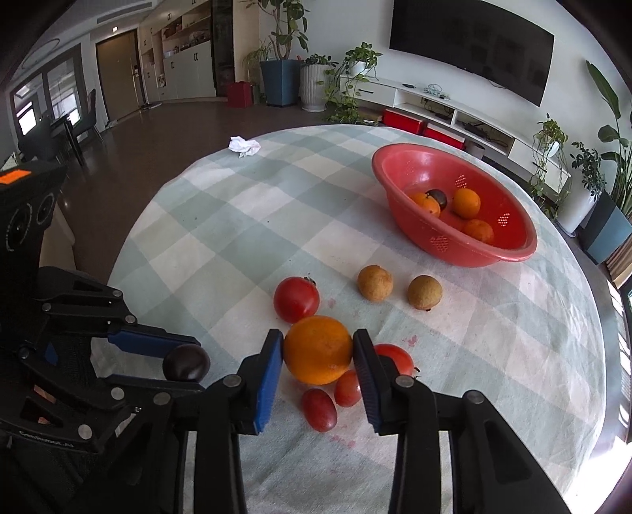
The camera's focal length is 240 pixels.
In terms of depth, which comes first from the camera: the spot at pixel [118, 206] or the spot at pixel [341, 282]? the spot at pixel [341, 282]
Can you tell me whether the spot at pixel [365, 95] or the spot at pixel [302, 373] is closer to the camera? the spot at pixel [302, 373]
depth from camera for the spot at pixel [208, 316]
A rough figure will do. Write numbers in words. seventeen centimetres
